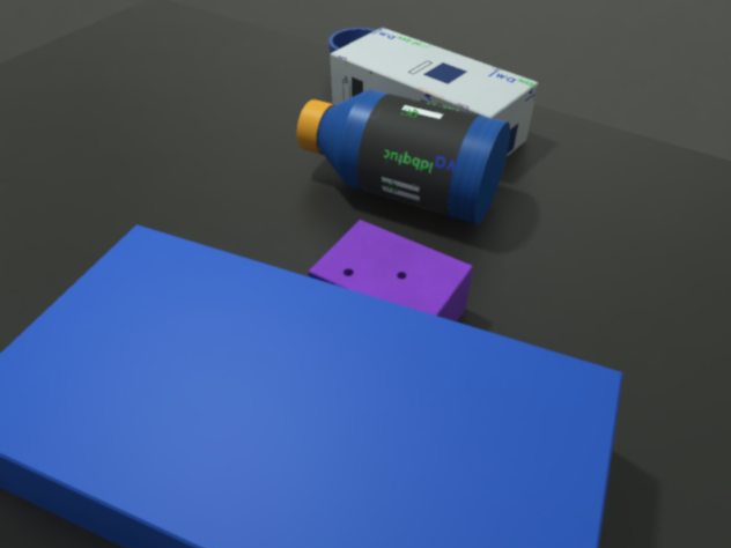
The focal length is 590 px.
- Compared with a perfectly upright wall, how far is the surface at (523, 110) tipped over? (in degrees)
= 0
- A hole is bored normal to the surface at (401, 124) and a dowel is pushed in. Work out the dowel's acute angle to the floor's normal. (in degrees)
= 27
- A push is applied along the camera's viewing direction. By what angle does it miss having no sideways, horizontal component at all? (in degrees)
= 45
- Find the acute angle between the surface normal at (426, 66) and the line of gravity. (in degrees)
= 0
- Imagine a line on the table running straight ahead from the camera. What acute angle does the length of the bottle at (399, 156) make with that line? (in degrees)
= 63
